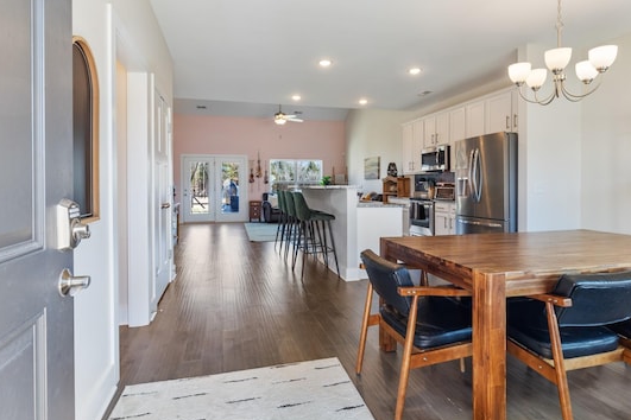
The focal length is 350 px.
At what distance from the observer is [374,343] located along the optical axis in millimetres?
2480

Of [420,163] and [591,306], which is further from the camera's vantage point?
[420,163]

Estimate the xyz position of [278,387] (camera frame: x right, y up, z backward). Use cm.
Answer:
(-20, -96, -195)

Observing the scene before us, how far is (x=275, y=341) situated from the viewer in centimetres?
251

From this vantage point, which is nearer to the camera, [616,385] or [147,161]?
[616,385]

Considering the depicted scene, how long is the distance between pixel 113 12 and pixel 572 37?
4083 mm

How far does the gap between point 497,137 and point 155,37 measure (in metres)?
3.69

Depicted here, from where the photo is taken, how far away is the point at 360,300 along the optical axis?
337 centimetres

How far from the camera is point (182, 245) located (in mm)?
6559

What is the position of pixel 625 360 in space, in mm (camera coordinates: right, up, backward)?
(1442, -696, -1698)

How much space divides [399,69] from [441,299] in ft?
10.8

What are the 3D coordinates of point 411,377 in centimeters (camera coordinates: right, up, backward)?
(54, -95, -205)

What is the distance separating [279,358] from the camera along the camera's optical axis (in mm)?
2260

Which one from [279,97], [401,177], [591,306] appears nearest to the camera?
[591,306]

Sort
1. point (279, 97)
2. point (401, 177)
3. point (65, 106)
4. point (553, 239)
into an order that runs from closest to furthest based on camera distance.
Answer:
point (65, 106)
point (553, 239)
point (279, 97)
point (401, 177)

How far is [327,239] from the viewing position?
5.13 metres

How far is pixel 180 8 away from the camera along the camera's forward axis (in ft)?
9.32

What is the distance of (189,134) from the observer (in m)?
10.1

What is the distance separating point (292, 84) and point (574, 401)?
457cm

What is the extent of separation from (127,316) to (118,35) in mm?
1996

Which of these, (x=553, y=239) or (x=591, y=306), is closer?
(x=591, y=306)

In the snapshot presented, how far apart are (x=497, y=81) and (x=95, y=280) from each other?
5.12 meters

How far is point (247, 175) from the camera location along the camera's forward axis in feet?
34.6
